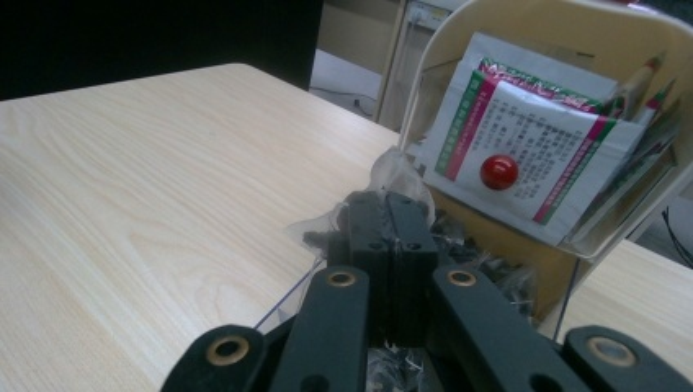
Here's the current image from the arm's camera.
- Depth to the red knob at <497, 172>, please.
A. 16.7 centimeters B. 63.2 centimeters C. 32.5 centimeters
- A
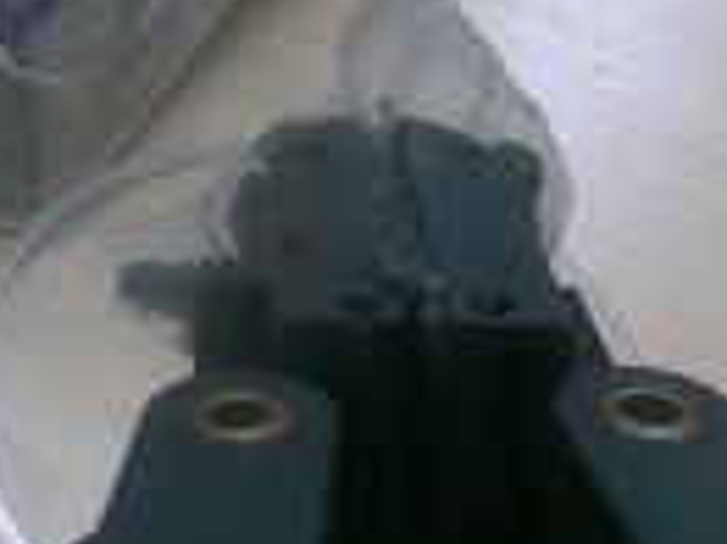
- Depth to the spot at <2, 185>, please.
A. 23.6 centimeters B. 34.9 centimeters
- A
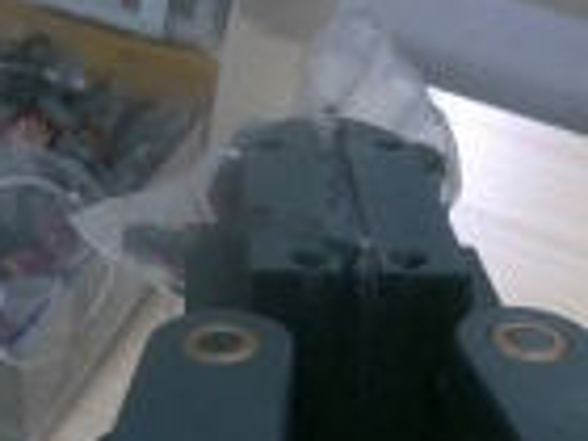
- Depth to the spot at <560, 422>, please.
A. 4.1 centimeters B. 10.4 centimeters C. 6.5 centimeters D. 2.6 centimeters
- C
